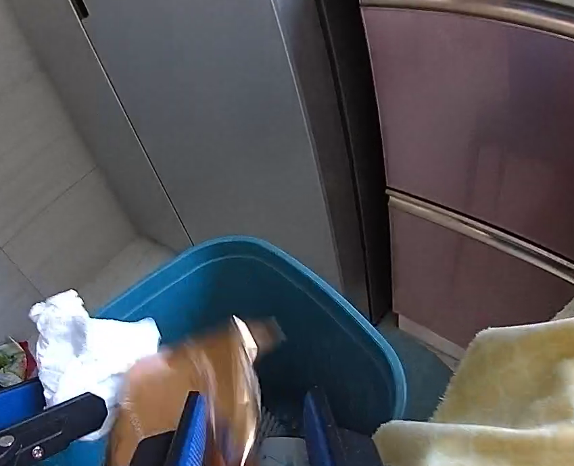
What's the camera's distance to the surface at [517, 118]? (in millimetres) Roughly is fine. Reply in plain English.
Along the camera's viewing axis, the surface at [517, 118] is 424 mm out.
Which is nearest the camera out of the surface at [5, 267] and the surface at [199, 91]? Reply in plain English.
In the comparison between the surface at [5, 267] and the surface at [199, 91], the closer to the camera is the surface at [199, 91].
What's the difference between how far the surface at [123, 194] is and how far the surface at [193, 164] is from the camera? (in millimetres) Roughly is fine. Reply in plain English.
Taking the surface at [193, 164] as the reference, the surface at [123, 194] is farther away by 438 mm.
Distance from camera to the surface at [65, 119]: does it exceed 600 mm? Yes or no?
yes
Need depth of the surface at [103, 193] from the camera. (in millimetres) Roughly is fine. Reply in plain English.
In camera coordinates, the surface at [103, 193] has a depth of 1313 mm.
